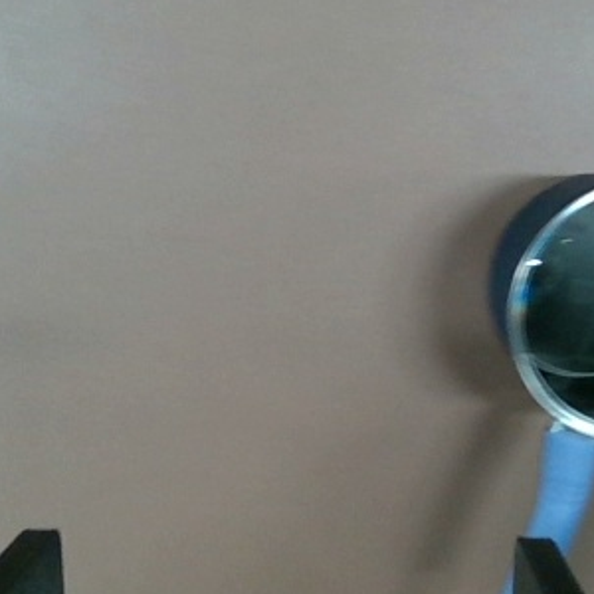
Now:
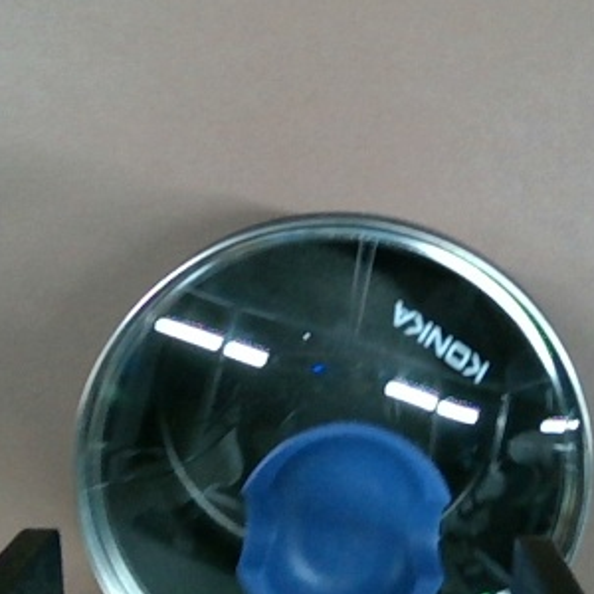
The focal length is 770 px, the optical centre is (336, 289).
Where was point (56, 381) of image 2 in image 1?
[428, 303]
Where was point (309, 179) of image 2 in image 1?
[556, 154]
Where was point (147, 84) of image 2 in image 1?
[454, 119]
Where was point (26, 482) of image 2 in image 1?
[419, 366]
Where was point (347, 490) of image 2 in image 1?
out of view
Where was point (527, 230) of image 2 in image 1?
out of view
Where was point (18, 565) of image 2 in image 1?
on the gripper
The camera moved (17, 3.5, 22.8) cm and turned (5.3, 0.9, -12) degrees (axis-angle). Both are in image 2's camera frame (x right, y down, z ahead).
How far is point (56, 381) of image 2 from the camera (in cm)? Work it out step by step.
Match in image 1: (428, 303)
Lens distortion: small
Corrected for the turn = (428, 303) rotated by (-5.3, -0.9, 12) degrees = (404, 392)
Shift in x = 404 - 56 = 348 px
Pixels from centre = 404 - 336 = 68 px
Depth = (focal length * move right - pixels from centre * move ahead) / shift = (770 * 17 - 68 * 22.8) / 348 = (13090 - 1550.4) / 348 = 11539.6 / 348 = 33.2 cm
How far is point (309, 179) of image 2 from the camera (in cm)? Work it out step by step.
Match in image 1: (556, 154)
Lens distortion: small
Corrected for the turn = (556, 154) rotated by (-5.3, -0.9, 12) degrees = (557, 273)
Shift in x = 557 - 309 = 248 px
Pixels from centre = 557 - 336 = 221 px
Depth = (focal length * move right - pixels from centre * move ahead) / shift = (770 * 17 - 221 * 22.8) / 248 = (13090 - 5038.8) / 248 = 8051.2 / 248 = 32.5 cm
